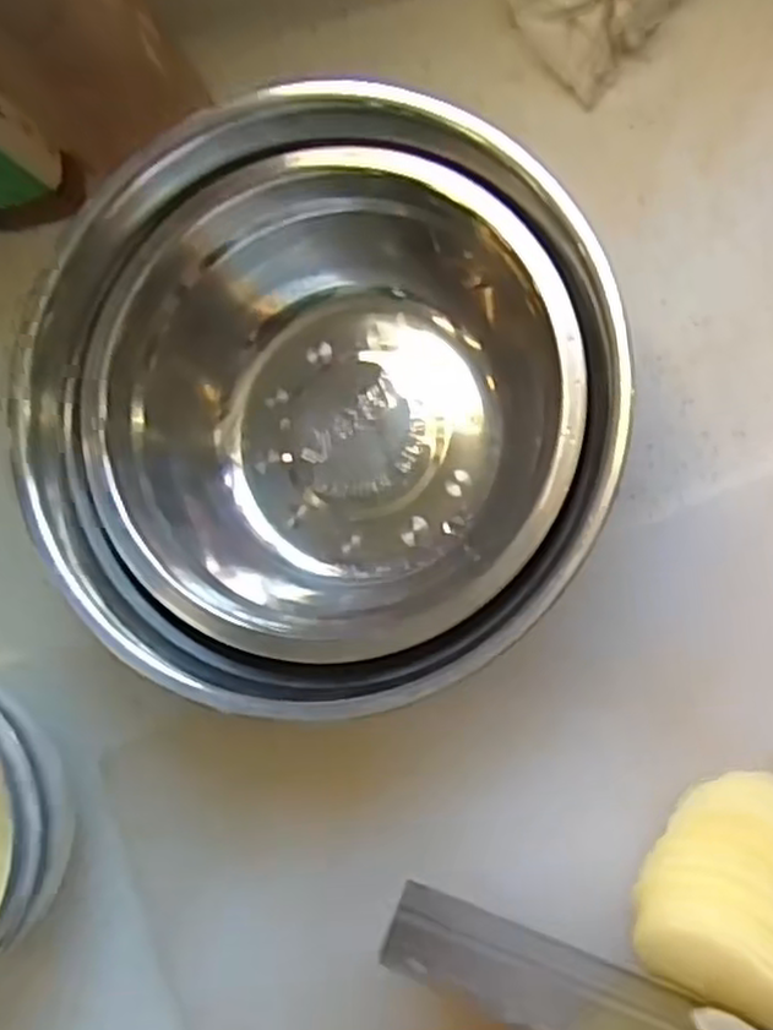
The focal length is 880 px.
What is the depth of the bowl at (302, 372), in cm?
38.8
